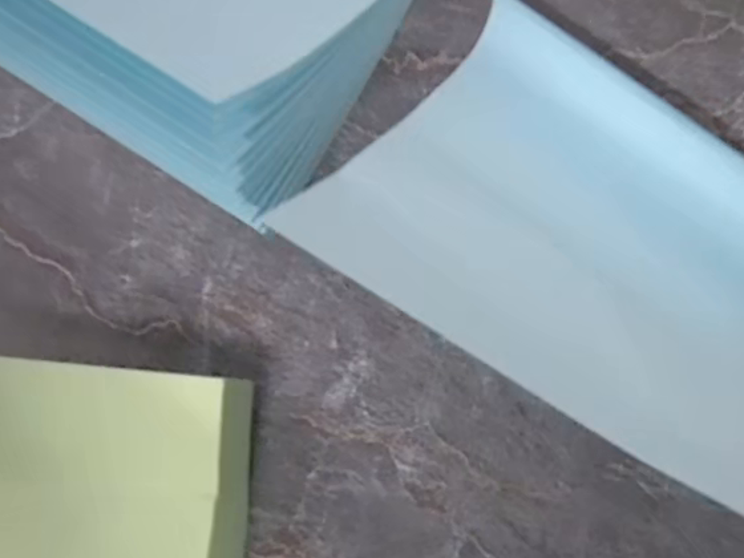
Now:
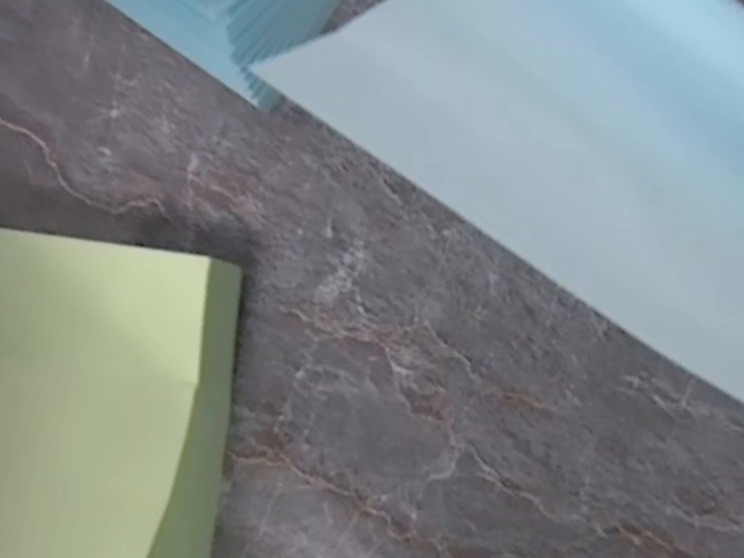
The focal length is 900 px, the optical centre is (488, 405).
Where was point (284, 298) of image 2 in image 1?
[295, 405]
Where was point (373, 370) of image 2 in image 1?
[379, 468]
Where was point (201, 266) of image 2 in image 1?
[217, 387]
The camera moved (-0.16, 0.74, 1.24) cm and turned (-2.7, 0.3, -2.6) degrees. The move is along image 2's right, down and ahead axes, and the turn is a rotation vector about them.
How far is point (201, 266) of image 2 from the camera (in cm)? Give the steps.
Match in image 1: (217, 387)
Lens distortion: small, but non-square pixels can throw off triangulation
Estimated depth ≈ 14.0 cm
